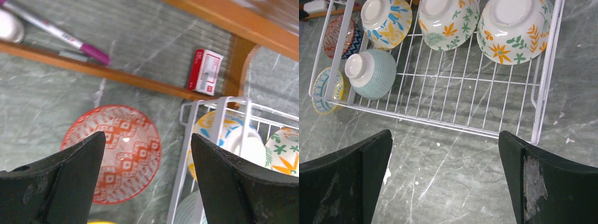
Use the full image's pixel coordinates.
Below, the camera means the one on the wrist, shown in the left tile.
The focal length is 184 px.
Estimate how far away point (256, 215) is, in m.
0.061
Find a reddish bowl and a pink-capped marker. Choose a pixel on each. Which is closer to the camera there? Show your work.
Reddish bowl: at (117, 149), depth ≈ 26.2 cm
Pink-capped marker: at (61, 35), depth ≈ 23.4 cm
Compare the depths: 23.4 < 26.2
Closer: pink-capped marker
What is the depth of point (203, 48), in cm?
31.9
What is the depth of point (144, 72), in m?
0.285
